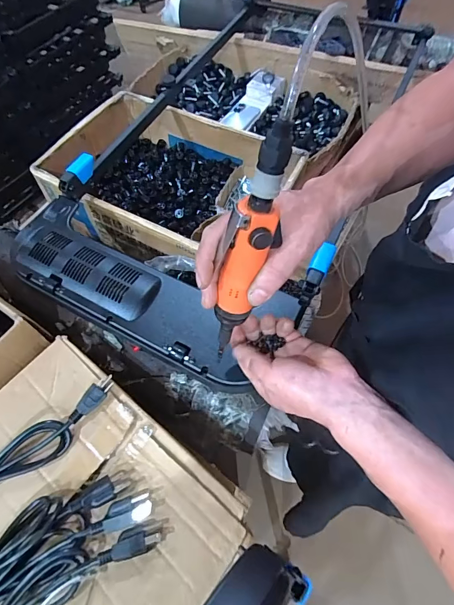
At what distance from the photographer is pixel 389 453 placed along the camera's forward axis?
35.3 centimetres

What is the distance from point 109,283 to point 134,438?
0.23 m

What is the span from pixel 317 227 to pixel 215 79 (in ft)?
3.11

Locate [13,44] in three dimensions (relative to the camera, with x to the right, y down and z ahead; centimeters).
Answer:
(-82.8, -99.9, 126.3)

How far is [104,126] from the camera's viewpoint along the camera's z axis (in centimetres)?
85.3

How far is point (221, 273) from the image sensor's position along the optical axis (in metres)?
0.35

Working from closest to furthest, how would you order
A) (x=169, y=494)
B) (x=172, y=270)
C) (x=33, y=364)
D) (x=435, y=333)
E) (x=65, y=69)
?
(x=435, y=333) → (x=169, y=494) → (x=33, y=364) → (x=172, y=270) → (x=65, y=69)

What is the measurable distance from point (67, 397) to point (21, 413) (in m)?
0.06

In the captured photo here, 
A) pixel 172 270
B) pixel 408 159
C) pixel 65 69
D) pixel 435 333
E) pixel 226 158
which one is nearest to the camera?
pixel 435 333

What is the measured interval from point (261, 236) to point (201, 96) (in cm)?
91.3

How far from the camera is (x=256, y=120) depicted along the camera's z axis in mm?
974

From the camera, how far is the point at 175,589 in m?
0.39

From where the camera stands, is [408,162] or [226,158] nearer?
[408,162]

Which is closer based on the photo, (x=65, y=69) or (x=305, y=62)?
(x=305, y=62)

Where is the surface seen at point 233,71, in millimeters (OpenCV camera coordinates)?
(16, -696, 1045)

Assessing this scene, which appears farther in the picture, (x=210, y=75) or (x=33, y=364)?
(x=210, y=75)

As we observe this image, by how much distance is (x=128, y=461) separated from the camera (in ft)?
1.45

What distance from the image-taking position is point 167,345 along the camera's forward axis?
19.78 inches

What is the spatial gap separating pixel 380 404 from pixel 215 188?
0.66 metres

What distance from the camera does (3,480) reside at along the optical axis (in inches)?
16.46

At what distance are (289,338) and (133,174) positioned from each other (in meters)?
0.66

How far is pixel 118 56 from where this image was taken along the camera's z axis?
5.229 feet

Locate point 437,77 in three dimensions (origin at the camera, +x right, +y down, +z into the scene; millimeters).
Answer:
(223, -243, 394)
